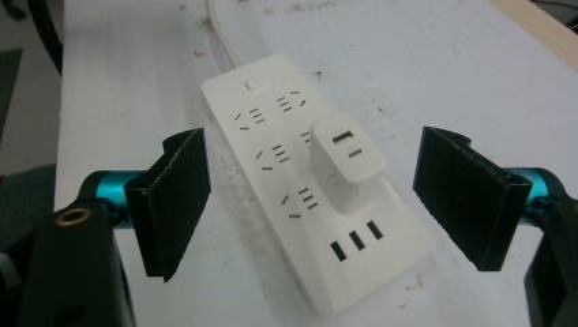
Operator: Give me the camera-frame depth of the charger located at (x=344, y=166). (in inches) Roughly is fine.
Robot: Around 6 inches
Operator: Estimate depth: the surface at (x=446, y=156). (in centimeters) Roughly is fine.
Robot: Around 10 centimeters
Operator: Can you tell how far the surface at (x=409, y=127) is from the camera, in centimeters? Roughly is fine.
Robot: Around 27 centimeters
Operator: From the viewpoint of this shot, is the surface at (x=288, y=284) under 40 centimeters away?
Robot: Yep
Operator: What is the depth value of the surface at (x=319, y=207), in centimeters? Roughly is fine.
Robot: Around 20 centimeters
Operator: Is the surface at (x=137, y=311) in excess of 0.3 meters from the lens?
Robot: Nope
